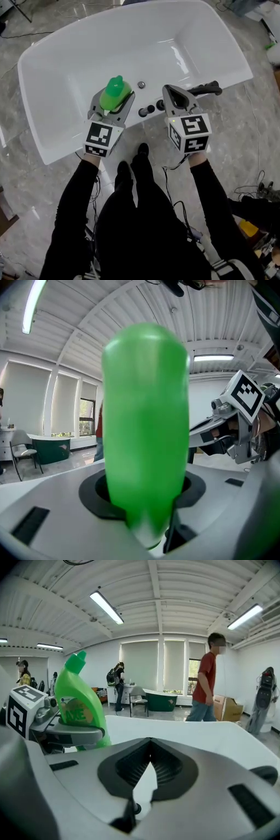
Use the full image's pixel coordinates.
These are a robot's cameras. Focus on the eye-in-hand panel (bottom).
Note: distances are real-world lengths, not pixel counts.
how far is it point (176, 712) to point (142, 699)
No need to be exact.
113 centimetres
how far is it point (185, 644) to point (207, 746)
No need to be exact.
334 centimetres
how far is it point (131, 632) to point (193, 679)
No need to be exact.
300 centimetres
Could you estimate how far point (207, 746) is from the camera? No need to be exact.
39 centimetres
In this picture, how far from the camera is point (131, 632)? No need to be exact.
252 centimetres
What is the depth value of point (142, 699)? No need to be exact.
219 centimetres
